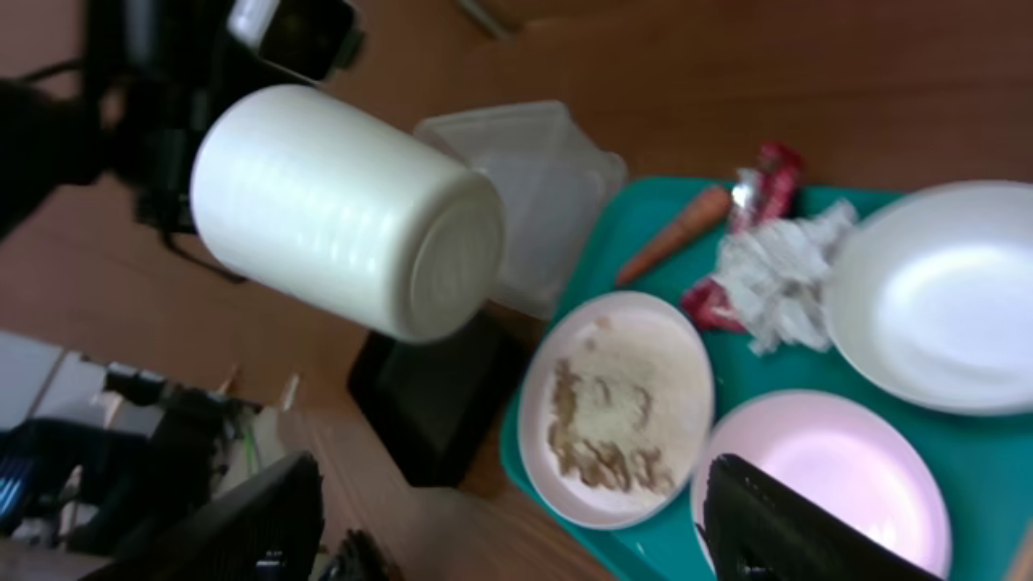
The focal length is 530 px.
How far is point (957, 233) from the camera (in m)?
0.276
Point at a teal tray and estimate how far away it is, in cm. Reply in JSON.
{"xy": [974, 449], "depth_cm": 26.4}
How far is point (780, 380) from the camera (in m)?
0.345
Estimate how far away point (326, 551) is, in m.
0.663
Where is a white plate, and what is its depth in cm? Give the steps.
Position in the image: (593, 507)
Endpoints: (564, 516), (666, 304)
Size in pixels = sqrt((666 - 564)^2 + (516 - 304)^2) = 235 px
True size ≈ 18.3 cm
Distance from the camera = focal length * true size / size in pixels = 530 * 18.3 / 235 = 41.3 cm
